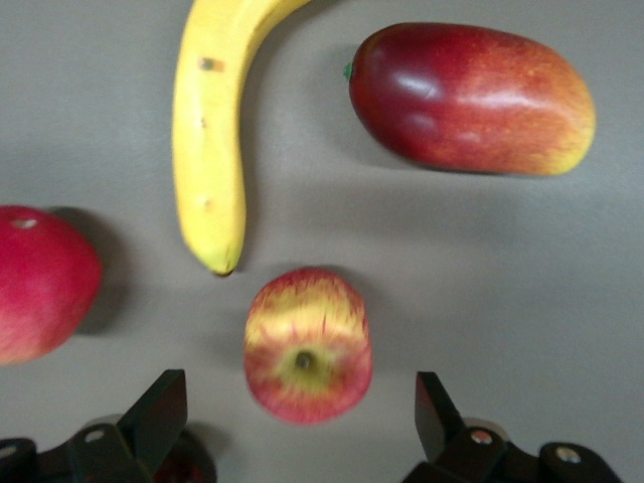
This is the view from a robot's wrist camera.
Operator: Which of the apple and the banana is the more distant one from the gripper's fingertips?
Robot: The banana.
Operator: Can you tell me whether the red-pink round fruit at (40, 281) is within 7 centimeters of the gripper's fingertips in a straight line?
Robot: No.
